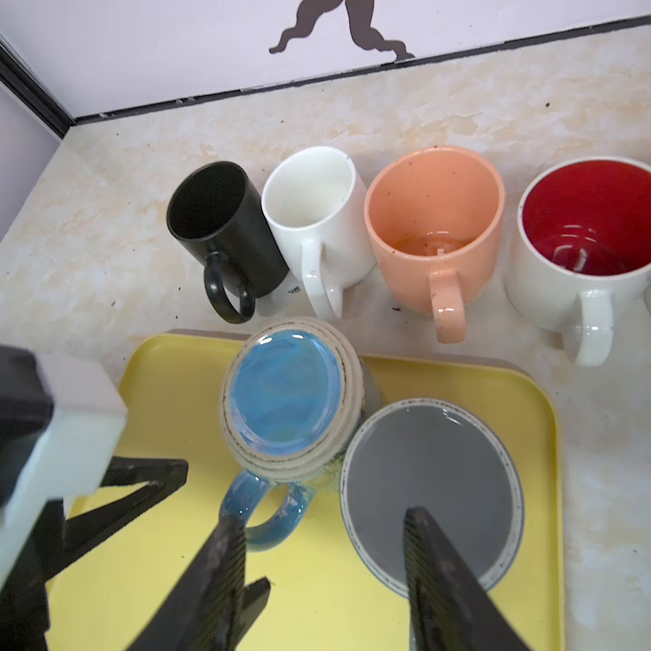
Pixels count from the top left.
Prompt: Which direction would be a mistaken instruction for sliding from the peach speckled mug seen at 435,198 over to the white mug seen at 313,188 in this image, left or right?
Response: right

Prompt: Always grabbing the rightmost remaining item in view, which of the white mug seen at 313,188 or the peach speckled mug seen at 435,198 gets picked second?
Response: the white mug

